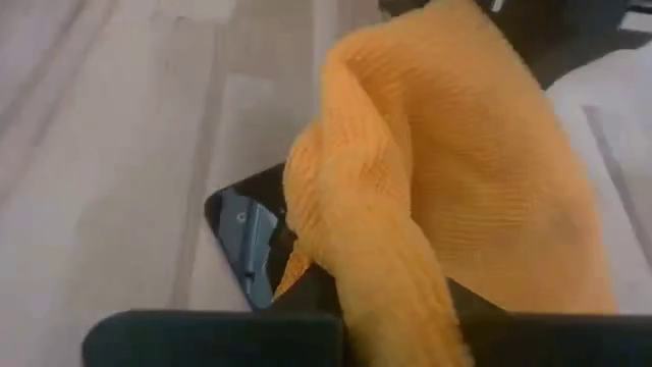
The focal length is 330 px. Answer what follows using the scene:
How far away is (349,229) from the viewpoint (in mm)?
74

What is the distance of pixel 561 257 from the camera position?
0.371 feet

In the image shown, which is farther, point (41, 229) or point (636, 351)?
point (41, 229)

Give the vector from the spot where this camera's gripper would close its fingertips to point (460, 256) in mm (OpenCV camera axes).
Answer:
(34, 5, 1)

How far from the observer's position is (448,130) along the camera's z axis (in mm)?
106

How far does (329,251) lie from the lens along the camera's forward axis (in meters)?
0.076

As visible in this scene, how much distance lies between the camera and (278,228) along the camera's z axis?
12.7 cm

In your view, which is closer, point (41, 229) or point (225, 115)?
point (41, 229)

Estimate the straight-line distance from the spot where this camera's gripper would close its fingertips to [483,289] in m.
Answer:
0.045

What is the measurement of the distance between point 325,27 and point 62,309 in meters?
0.179

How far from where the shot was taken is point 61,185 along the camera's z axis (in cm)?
12.2

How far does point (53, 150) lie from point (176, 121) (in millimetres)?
46

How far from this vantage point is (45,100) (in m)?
0.135

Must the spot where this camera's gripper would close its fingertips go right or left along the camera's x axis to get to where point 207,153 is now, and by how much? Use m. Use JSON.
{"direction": "left", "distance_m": 0.061}

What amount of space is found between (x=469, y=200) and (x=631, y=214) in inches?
5.23

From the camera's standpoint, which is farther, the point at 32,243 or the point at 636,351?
the point at 32,243

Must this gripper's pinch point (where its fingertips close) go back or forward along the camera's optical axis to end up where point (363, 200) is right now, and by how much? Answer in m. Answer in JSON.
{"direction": "back", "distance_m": 0.032}

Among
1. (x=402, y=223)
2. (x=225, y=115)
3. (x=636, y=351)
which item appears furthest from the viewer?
(x=225, y=115)

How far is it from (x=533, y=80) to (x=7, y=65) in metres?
0.209

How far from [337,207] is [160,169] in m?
0.089

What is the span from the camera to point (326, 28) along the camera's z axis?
19.2 centimetres

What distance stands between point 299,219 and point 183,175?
69 millimetres

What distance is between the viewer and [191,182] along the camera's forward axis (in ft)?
0.434

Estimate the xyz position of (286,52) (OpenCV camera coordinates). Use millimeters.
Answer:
(-22, -71, 177)

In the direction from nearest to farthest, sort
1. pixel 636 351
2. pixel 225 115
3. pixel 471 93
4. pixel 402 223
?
pixel 636 351
pixel 402 223
pixel 471 93
pixel 225 115

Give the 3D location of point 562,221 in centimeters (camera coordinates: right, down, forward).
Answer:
(8.0, 1.2, 11.0)

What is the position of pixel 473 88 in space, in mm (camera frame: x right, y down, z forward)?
(45, -30, 102)
